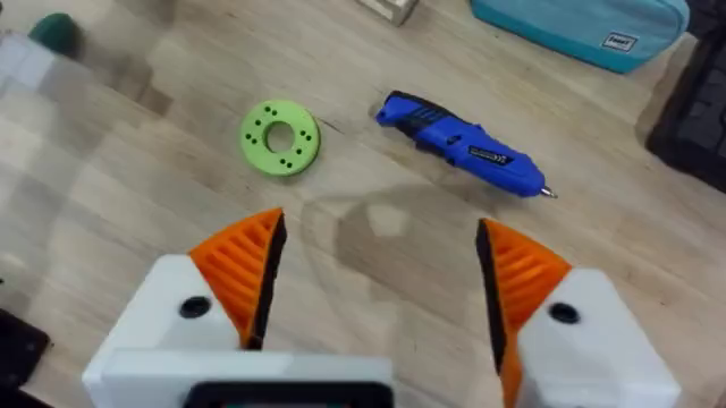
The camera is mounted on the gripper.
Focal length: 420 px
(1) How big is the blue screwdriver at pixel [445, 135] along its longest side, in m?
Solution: 0.198
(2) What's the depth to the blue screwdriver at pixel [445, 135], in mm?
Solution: 460
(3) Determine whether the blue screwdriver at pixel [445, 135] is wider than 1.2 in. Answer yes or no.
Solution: Yes.
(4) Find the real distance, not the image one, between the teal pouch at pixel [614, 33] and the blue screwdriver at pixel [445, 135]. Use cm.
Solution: 21.6
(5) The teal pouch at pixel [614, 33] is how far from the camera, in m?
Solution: 0.455
